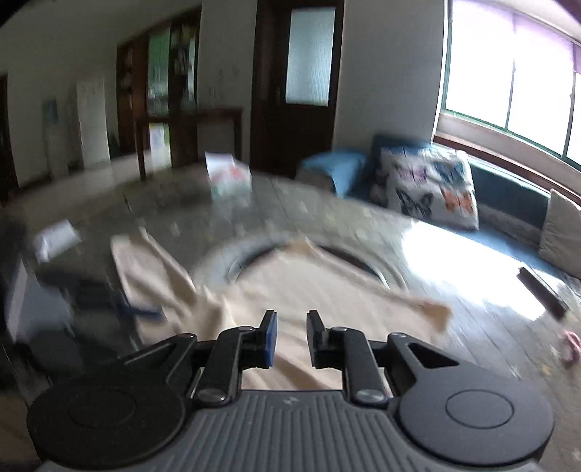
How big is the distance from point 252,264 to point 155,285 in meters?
0.156

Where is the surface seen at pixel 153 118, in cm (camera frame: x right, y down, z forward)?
(-133.5, -129.3, 215.5)

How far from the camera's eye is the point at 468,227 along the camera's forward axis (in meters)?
1.351

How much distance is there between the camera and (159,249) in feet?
1.421

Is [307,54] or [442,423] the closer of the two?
[442,423]

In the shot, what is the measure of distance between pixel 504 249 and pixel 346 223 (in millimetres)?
1317

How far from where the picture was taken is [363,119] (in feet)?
6.156

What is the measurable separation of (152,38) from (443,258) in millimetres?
5045

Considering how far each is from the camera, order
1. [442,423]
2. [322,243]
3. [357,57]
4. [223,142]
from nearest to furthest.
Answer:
1. [442,423]
2. [322,243]
3. [357,57]
4. [223,142]

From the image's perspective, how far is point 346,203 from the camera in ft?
2.199

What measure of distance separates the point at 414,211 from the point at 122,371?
157.2 cm

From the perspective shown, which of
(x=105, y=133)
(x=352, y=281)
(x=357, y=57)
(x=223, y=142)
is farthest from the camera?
(x=105, y=133)

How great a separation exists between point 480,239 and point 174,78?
370.7 centimetres

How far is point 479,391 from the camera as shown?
4.8cm

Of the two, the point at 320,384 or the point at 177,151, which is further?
the point at 177,151

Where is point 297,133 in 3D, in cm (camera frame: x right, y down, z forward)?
(6.9, -111.8, 237.7)

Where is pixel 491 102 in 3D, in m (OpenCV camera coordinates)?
(1.898, -1.414, 1.724)

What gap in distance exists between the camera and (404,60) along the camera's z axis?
148.2 centimetres

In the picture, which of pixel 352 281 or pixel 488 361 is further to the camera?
pixel 352 281

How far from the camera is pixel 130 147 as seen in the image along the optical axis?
3.851m

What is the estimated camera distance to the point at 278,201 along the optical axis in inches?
25.40

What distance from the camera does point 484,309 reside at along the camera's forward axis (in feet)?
1.186

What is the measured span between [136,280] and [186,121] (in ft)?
7.587
